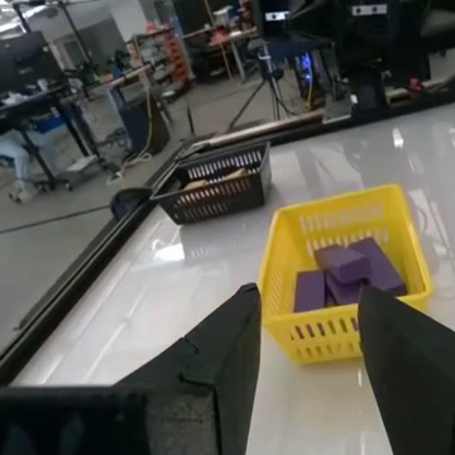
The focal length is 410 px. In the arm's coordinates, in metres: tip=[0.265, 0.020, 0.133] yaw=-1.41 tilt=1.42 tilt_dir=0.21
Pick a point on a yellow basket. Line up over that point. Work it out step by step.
Yellow basket: pixel (283, 273)
Where the gripper would land: below the picture
Gap right in the picture ≈ -0.041 m
Gap up in the picture ≈ 0.199 m
Picture right, in the arm's axes = (cos(yaw), sin(yaw)) = (cos(-1.41), sin(-1.41)) = (0.160, -0.987)
Picture up, in the arm's axes = (-sin(yaw), cos(yaw)) = (0.987, 0.160)
Move = gap right * picture right + gap up * picture up = -0.041 * (0.160, -0.987) + 0.199 * (0.987, 0.160) = (0.190, 0.072) m
Target = tip + move = (0.265, 0.020) + (0.190, 0.072) = (0.455, 0.092) m
Distance to move = sqrt(0.190^2 + 0.072^2) = 0.203 m
Lined up to begin with (within 0.02 m)? 0.203 >= 0.02, so no
